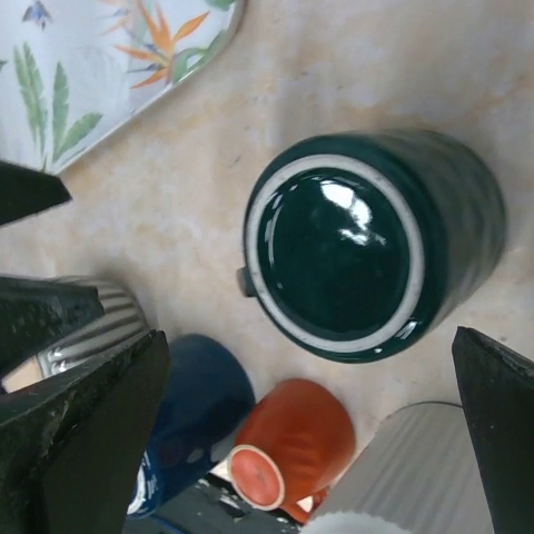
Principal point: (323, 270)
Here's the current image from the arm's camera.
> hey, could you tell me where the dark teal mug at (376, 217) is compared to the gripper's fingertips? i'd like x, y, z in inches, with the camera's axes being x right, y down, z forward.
(0.8, -1.5, 0.1)
